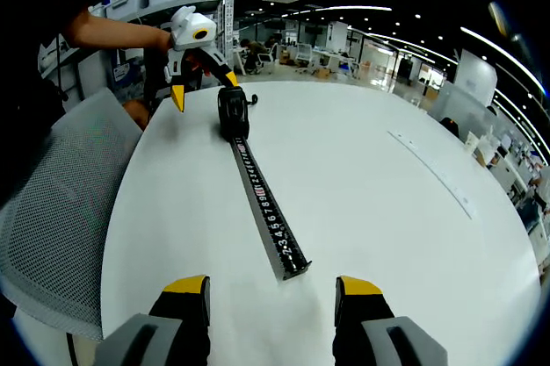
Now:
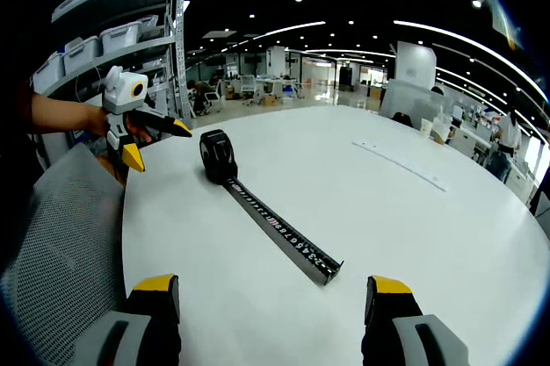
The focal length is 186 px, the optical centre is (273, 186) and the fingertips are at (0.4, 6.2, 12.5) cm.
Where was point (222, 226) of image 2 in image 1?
[211, 184]
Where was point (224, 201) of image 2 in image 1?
[225, 159]
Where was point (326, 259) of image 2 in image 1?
[296, 251]
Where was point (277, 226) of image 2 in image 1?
[261, 198]
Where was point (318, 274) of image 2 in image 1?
[280, 266]
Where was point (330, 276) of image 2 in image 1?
[291, 273]
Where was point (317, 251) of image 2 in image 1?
[291, 238]
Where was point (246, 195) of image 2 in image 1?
[247, 157]
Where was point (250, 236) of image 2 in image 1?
[235, 202]
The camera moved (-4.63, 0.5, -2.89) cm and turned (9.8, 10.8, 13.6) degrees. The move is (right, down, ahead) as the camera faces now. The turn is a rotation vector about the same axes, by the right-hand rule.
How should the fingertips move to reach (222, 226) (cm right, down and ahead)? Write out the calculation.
Same point in image 1: (211, 184)
Lens distortion: small
Without the rotation = (211, 184) rotated by (-9.8, -10.8, -13.6) degrees = (173, 238)
Shift in x = 173 - 222 = -49 px
Pixels from centre = 173 - 273 = -100 px
Depth = (focal length · move right - pixels from centre · move ahead) / shift = (186 · (-4.63) - (-100) · (-2.89)) / (-49) = (-861.18 - 289) / (-49) = -1150.18 / (-49) = 23.5 cm
Right of the camera ≈ -6.6 cm
Down from the camera ≈ 5.3 cm
Offset = (right, down, depth) - fingertips = (-6.6, 5.3, 23.5) - (0.4, 6.2, 12.5) = (-7.0, -0.9, 11.0) cm
If I closed now, would that point be between the fingertips? no
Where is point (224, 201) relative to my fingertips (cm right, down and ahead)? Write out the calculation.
Same point in image 1: (225, 159)
Lens distortion: small
Without the rotation = (225, 159) rotated by (-9.8, -10.8, -13.6) degrees = (184, 207)
Shift in x = 184 - 224 = -40 px
Pixels from centre = 184 - 273 = -89 px
Depth = (focal length · move right - pixels from centre · move ahead) / shift = (186 · (-4.63) - (-89) · (-2.89)) / (-40) = (-861.18 - 257.21) / (-40) = -1118.39 / (-40) = 28.0 cm
Right of the camera = (x - centre x) · depth / focal length = (224 - 273) · 28.0 / 186 = -7.4 cm
Down from the camera = (y - centre y) · depth / focal length = (201 - 186) · 28.0 / 186 = 2.3 cm
Offset = (right, down, depth) - fingertips = (-7.4, 2.3, 28.0) - (0.4, 6.2, 12.5) = (-7.8, -3.9, 15.5) cm
If I closed now, would that point be between the fingertips? no
